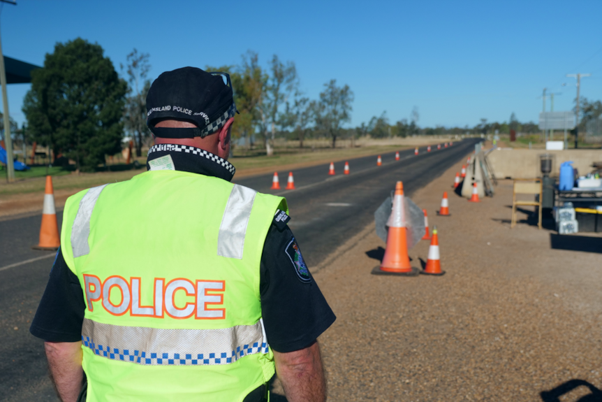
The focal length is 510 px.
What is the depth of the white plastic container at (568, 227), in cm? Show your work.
Opposite edges: (557, 226), (578, 226)
Real size ≈ 37.3 cm
Apparent size = 578 − 557 = 21 px
Depth = focal length × real size ÷ apparent size = 510 × 37.3 ÷ 21 = 905.9 cm
